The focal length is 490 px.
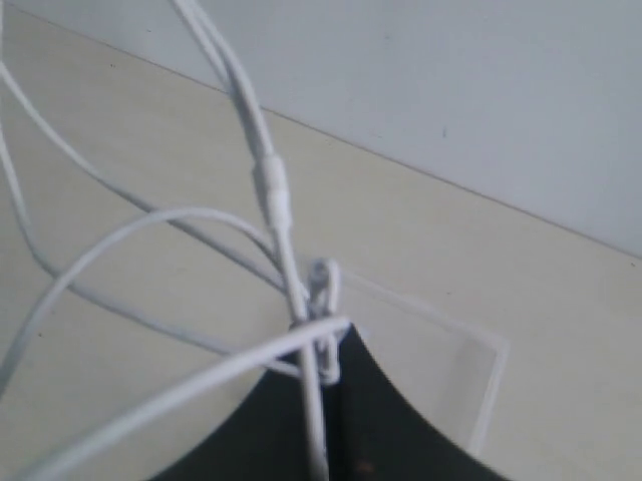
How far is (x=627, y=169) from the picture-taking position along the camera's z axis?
29.1 centimetres

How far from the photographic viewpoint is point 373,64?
32.1 centimetres

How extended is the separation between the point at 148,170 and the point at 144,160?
0.011 meters

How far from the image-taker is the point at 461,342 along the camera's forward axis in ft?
1.017

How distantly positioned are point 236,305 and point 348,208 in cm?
11.0

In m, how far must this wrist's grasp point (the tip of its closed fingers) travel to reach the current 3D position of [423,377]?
0.195

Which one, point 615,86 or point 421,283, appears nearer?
point 615,86

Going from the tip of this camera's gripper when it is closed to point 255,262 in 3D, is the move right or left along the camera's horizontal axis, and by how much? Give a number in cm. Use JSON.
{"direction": "left", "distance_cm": 4.5}

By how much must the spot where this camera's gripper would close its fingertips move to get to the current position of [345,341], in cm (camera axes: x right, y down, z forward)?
(0.4, -0.8, -1.6)

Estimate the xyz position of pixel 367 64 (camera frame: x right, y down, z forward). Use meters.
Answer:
(0.032, -0.102, 0.324)

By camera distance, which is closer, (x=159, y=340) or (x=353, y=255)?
(x=159, y=340)

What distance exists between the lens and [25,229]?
34.7 cm

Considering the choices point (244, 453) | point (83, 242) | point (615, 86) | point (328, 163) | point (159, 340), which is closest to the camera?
point (244, 453)

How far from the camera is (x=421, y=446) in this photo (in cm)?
6.9

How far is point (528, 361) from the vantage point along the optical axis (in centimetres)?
30.4

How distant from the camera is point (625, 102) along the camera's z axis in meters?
0.260

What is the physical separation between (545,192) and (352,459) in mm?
312

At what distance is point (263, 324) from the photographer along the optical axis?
1.026 ft

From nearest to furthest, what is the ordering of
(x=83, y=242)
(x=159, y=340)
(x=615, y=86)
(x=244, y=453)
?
(x=244, y=453), (x=615, y=86), (x=159, y=340), (x=83, y=242)

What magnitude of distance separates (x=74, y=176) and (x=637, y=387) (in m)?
0.405

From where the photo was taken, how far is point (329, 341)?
104 mm

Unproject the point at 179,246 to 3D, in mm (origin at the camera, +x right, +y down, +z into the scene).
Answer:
(-98, 18, 345)

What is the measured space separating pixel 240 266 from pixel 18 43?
1.069 ft

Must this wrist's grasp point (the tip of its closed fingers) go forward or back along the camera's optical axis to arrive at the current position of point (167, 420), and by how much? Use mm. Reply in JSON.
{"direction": "forward", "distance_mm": 158}

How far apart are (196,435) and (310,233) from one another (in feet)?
0.485

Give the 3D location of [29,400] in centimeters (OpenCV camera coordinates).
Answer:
(-16.4, 10.2, 28.2)

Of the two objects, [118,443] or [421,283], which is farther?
[421,283]
